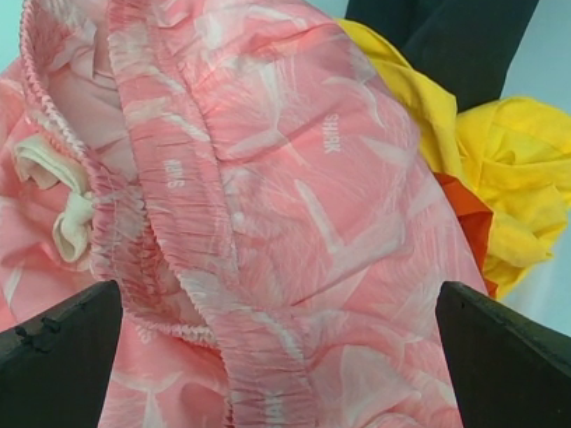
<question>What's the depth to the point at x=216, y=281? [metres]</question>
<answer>Estimated at 0.247 metres.</answer>
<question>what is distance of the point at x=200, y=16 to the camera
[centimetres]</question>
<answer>35.2 centimetres or so.</answer>
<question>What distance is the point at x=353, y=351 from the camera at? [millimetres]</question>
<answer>253 millimetres from the camera.</answer>
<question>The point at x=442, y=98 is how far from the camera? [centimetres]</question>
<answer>The point at x=442, y=98 sits about 35.3 centimetres away.</answer>
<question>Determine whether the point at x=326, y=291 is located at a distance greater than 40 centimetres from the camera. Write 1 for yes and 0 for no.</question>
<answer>0</answer>
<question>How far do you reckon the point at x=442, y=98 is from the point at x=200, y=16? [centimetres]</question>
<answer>Roughly 16.4 centimetres.</answer>
